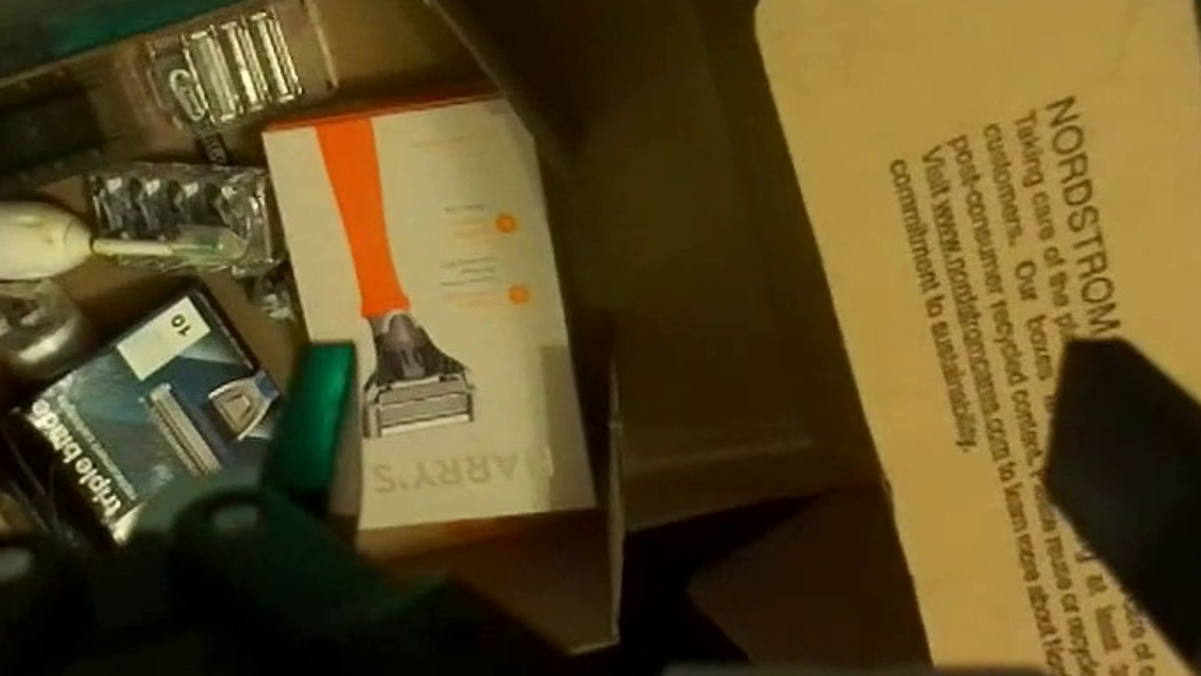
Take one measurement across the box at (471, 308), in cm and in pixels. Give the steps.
Real span: about 10.8 cm
Edge pixels: (314, 339), (559, 291)
Apparent span = sqrt((559 - 314)^2 + (339 - 291)^2) = 250 px
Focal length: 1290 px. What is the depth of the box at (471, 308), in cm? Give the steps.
Distance = focal length * real span / apparent span = 1290 * 10.8 / 250 = 55.7 cm
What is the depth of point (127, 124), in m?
0.561
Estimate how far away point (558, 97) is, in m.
0.531
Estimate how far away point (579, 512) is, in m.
0.610
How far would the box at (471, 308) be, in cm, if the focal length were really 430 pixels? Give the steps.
Distance = focal length * real span / apparent span = 430 * 10.8 / 250 = 18.6 cm
